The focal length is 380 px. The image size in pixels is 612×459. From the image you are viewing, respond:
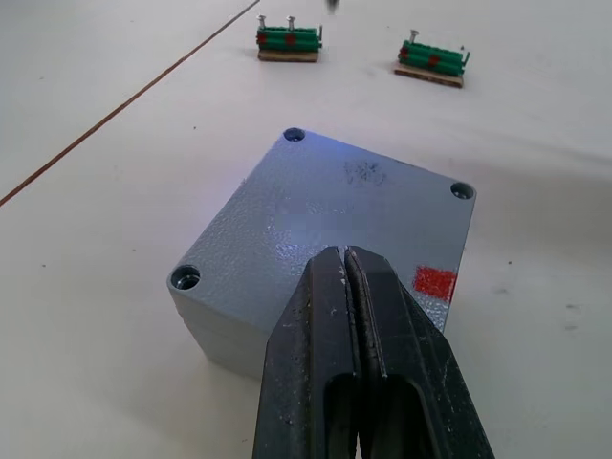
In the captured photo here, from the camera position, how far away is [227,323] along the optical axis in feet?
0.33

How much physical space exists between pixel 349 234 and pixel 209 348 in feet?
0.20

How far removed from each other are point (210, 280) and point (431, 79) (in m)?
0.24

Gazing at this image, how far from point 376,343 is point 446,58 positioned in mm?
264

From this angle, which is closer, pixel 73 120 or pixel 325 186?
pixel 325 186

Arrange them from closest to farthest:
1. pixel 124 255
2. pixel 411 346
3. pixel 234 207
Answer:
pixel 411 346
pixel 234 207
pixel 124 255

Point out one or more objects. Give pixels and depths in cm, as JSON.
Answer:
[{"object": "grey lid", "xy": [325, 210], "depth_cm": 11.8}]

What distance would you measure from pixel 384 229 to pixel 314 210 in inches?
0.88

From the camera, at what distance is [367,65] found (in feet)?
0.92

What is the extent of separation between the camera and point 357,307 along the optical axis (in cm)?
7.4

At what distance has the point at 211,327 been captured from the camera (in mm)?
107

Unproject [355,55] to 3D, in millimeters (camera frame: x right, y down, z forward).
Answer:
(38, -131, 287)

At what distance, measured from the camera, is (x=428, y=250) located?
0.11 metres

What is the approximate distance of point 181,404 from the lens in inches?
5.04

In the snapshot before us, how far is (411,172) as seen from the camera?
13.1 cm

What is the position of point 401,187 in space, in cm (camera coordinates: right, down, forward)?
(3.2, -1.3, 12.6)

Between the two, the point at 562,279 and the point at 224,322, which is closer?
the point at 224,322

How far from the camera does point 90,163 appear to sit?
0.654 feet
